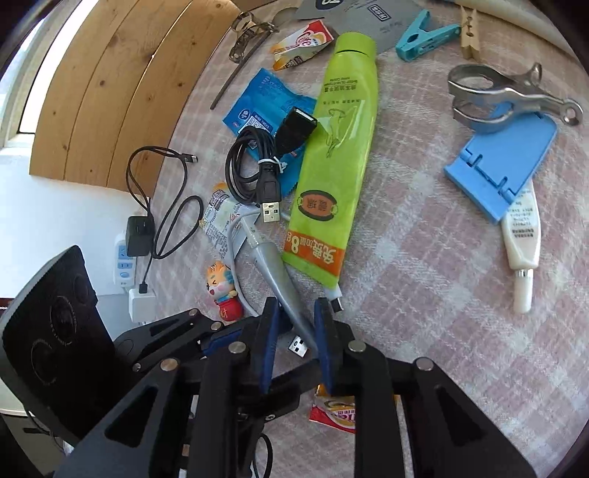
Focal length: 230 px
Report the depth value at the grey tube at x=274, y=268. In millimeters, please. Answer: Around 143 mm
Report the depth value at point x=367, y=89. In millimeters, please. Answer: Around 103 mm
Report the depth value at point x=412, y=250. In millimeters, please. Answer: Around 110 mm
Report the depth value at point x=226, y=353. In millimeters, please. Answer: Around 71 mm
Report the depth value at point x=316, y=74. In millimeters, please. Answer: Around 149 mm
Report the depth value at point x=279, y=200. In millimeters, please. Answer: Around 145 mm
